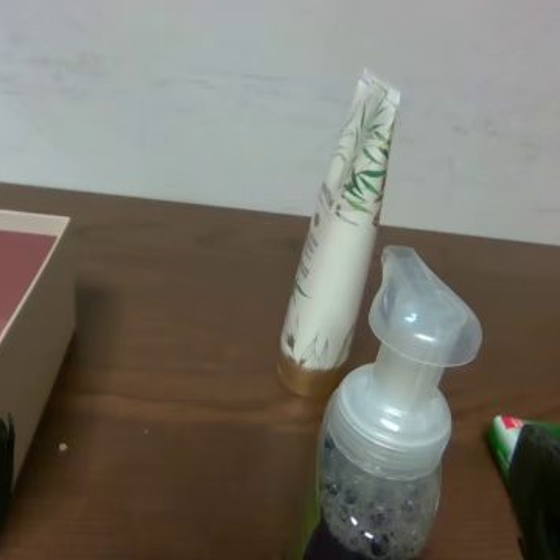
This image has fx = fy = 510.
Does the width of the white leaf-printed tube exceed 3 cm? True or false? true
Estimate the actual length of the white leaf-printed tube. It measures roughly 20.8 cm.
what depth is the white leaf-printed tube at It's 28.9 cm away.
